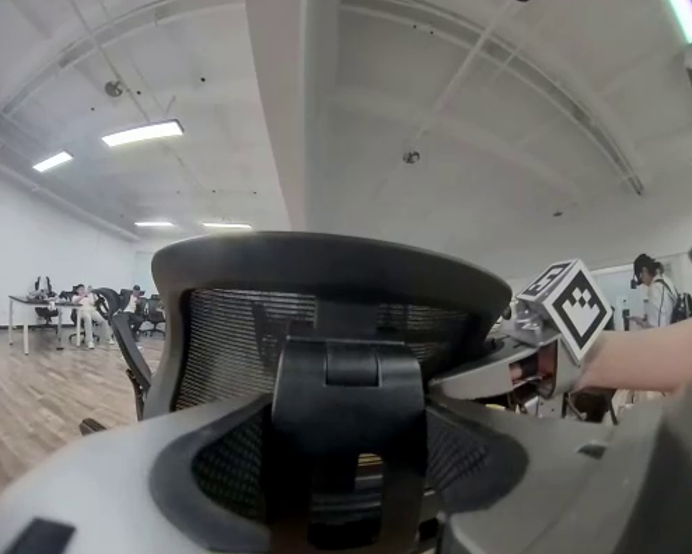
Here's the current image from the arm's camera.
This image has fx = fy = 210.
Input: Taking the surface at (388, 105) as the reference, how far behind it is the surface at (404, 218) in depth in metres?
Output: 2.67
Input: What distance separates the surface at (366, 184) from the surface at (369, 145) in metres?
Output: 0.91
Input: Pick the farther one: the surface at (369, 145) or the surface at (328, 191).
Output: surface at (328, 191)
